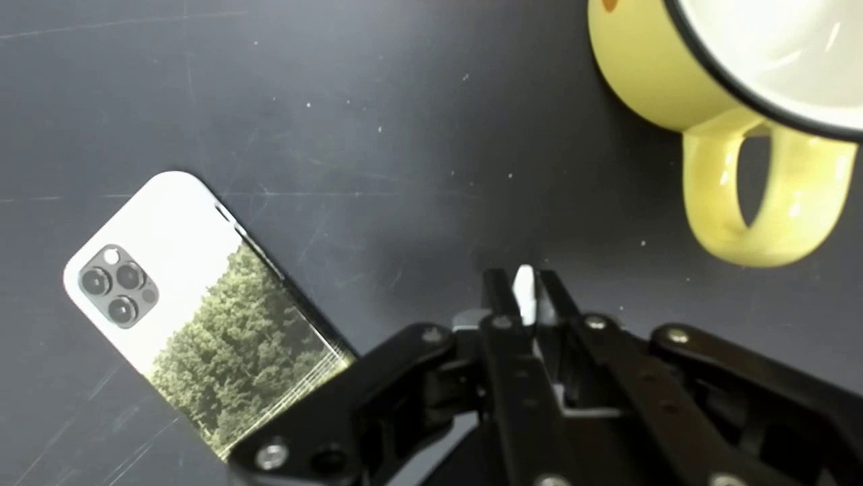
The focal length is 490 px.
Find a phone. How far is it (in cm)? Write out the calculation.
Pixel: (175, 284)
Edge pixels: (139, 371), (266, 256)
Apparent size = sqrt((266 - 139)^2 + (371 - 256)^2) = 171 px
Physical size: about 7.6 cm
Distance = focal length * physical size / apparent size = 490 * 7.6 / 171 = 21.8 cm
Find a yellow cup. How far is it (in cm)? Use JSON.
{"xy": [735, 69], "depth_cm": 9.6}
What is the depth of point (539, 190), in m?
0.191
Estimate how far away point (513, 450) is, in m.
0.075
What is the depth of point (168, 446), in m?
0.225
